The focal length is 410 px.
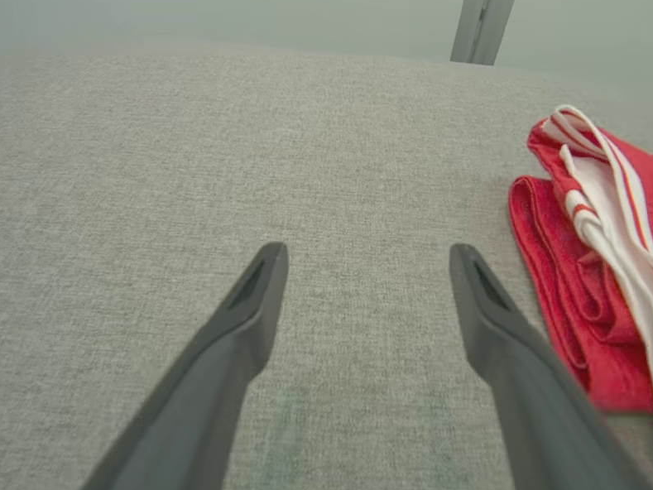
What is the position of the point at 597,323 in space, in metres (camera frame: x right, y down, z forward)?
(0.103, 0.030, 0.144)

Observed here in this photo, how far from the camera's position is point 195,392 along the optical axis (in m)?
0.069

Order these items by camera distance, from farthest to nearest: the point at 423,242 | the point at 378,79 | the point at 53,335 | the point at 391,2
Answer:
the point at 391,2 > the point at 378,79 > the point at 423,242 > the point at 53,335

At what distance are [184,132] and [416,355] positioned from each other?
0.188m

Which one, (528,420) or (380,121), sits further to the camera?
(380,121)

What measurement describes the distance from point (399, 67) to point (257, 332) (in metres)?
0.314

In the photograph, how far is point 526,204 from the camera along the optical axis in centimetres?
19.6

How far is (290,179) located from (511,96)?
0.664 ft

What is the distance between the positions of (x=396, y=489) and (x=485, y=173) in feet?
0.563

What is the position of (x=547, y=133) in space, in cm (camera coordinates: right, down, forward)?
(10.9, -5.5, 18.7)

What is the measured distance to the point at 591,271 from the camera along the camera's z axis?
154 millimetres

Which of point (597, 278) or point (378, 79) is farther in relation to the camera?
point (378, 79)

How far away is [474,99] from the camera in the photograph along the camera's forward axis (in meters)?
0.294

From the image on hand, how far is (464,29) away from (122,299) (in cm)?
65.0

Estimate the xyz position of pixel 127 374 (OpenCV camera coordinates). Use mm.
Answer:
(-70, 46, 147)

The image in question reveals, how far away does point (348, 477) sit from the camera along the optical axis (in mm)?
129

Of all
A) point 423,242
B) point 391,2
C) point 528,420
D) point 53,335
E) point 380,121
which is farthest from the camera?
point 391,2

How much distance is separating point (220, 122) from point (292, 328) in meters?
0.155

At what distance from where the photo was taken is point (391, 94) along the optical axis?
29.4cm

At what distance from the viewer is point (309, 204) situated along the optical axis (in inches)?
8.09

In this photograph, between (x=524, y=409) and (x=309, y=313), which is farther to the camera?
(x=309, y=313)

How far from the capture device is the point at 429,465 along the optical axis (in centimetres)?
13.1

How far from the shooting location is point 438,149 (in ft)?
0.796
